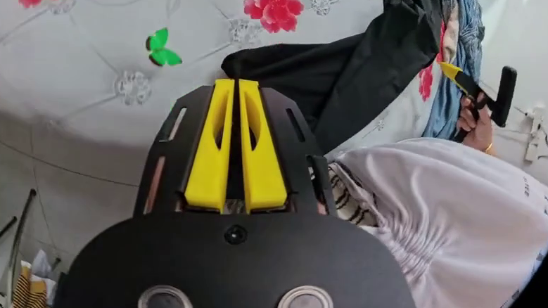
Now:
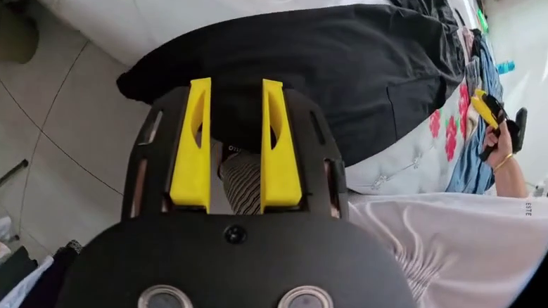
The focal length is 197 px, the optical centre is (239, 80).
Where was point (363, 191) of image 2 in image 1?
hidden
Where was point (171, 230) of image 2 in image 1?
on the gripper
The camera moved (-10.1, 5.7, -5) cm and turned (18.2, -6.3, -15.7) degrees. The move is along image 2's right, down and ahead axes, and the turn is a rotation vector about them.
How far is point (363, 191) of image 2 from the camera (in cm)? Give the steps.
Same point in image 1: hidden, so can't triangulate
Depth by eye ≈ 23.4 cm
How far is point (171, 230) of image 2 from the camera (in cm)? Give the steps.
Same point in image 1: it moves with the camera, so can't triangulate
Depth by eye ≈ 4.5 cm
